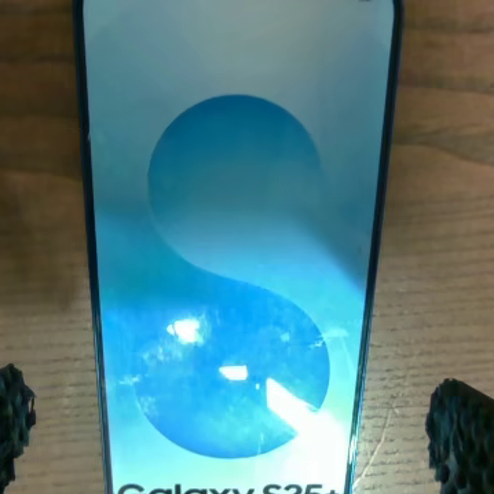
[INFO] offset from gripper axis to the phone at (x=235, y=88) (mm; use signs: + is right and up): (2, 60)
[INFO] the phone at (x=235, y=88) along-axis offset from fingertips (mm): 40
